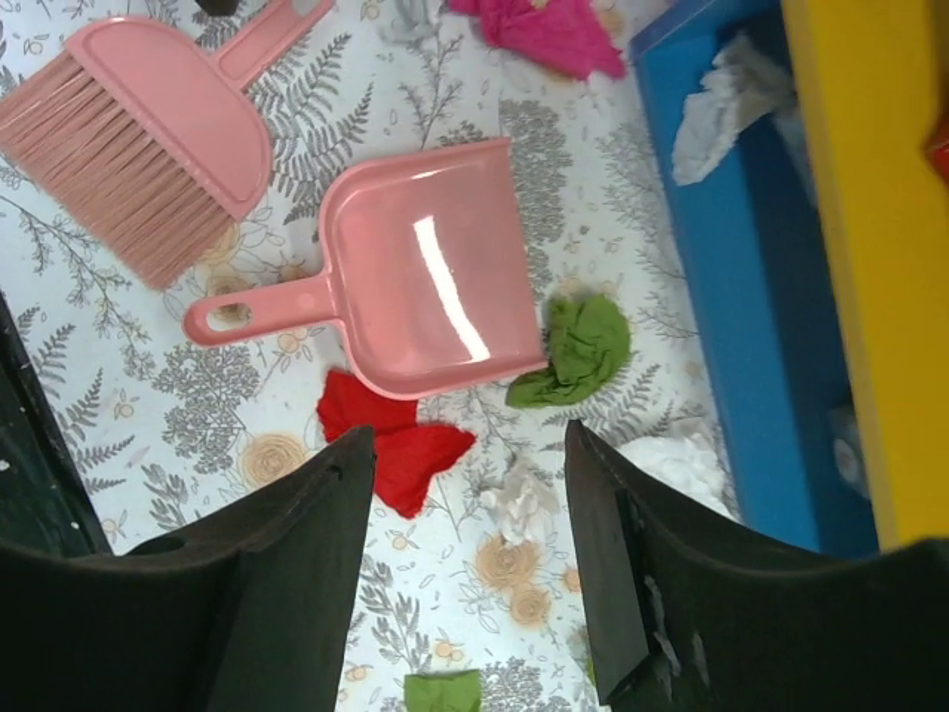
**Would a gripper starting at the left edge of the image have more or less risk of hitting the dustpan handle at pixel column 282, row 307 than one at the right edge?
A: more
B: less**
A

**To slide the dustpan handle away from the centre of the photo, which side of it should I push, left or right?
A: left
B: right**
B

